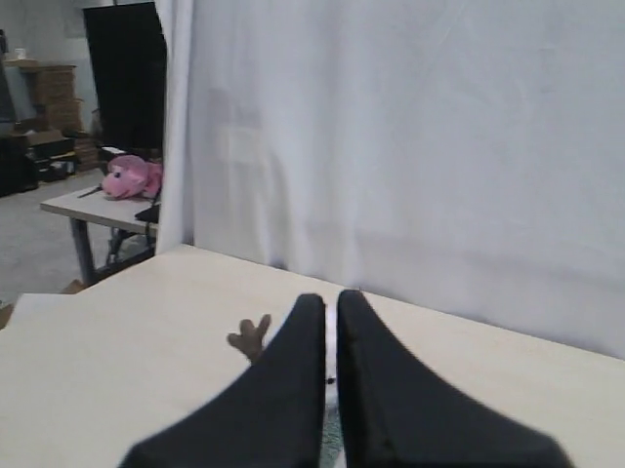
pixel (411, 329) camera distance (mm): 798
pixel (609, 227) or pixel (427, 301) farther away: pixel (427, 301)
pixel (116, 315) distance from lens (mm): 822
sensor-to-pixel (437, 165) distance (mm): 780
